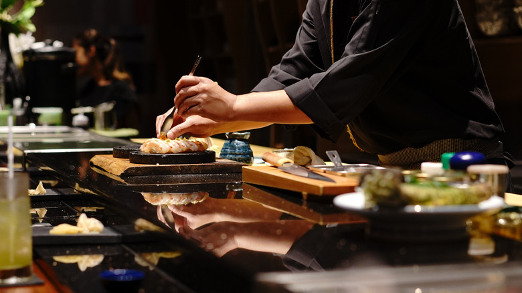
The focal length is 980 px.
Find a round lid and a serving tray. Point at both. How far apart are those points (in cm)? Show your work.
Round lid: pixel (48, 52), depth ≈ 495.1 cm
Serving tray: pixel (162, 169), depth ≈ 212.6 cm
Offset across the image ≈ 100.9 cm
Depth offset = 495.1 − 212.6 = 282.5 cm
Distance = √(offset across the image² + depth offset²) = √(100.9² + 282.5²) = 300.0 cm
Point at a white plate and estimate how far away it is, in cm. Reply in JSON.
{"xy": [417, 210], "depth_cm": 134.6}
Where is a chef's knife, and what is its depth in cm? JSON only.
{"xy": [292, 166], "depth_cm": 182.6}
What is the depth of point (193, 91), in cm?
195.5
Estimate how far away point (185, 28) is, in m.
6.605
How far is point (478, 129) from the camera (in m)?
2.126
